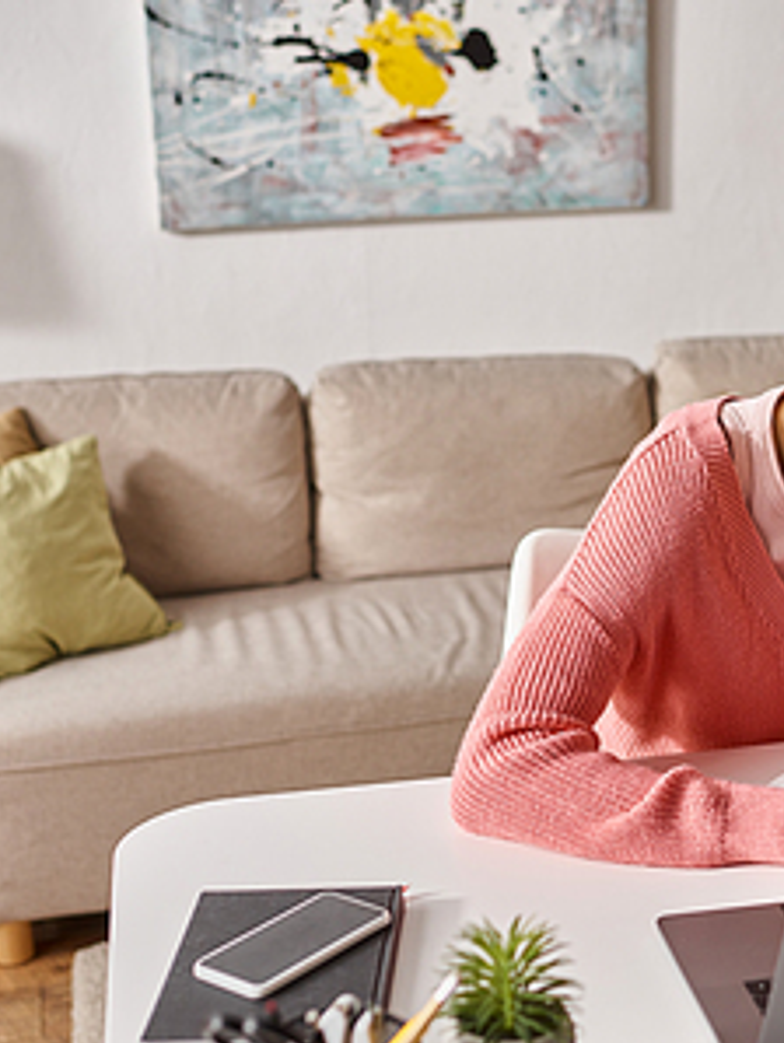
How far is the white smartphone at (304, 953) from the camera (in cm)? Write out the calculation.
Edges: (214, 987), (370, 902)
Physical size parallel to the image plane ≈ 11.6 cm
Size in the image = √((370 − 214)² + (987 − 902)²) = 178 px
Focal length ≈ 1570 px
Depth = focal length × physical size ÷ size in the image = 1570 × 11.6 ÷ 178 = 102.3 cm
